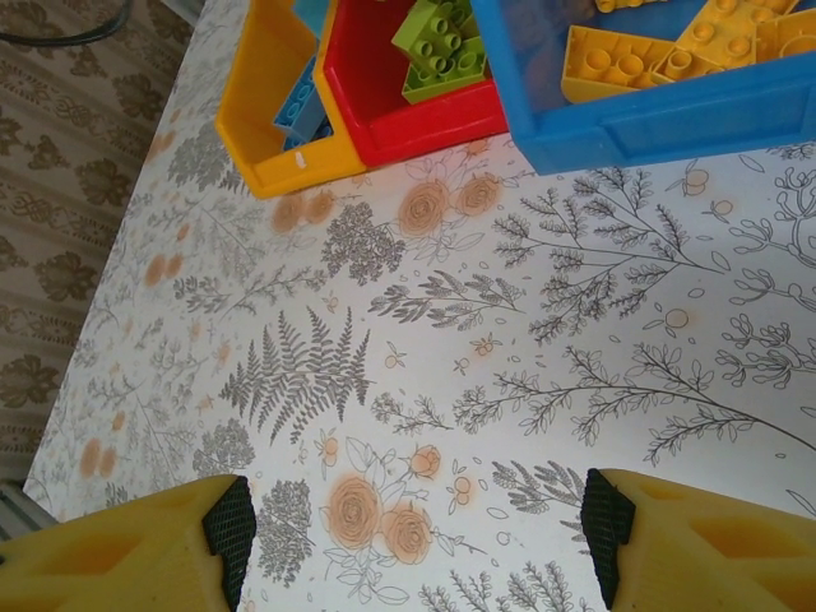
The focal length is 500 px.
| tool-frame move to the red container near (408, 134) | Left 0.1 centimetres / up 3.7 centimetres / forward 25.5 centimetres |
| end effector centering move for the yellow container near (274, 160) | Left 10.3 centimetres / up 1.2 centimetres |
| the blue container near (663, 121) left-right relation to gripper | Right |
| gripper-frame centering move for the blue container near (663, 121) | Right 10.2 centimetres / up 5.5 centimetres |
